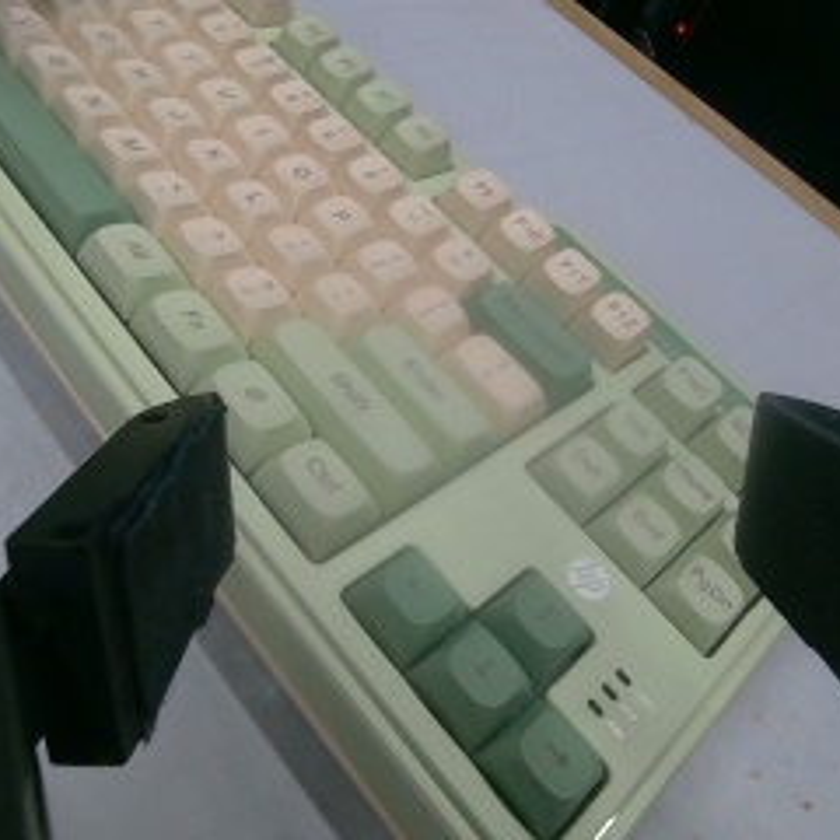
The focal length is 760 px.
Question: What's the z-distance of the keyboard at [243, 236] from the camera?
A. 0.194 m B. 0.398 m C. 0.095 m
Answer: A

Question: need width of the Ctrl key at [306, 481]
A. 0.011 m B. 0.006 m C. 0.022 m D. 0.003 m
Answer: C

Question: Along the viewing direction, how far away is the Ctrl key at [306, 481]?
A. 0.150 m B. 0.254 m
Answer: A

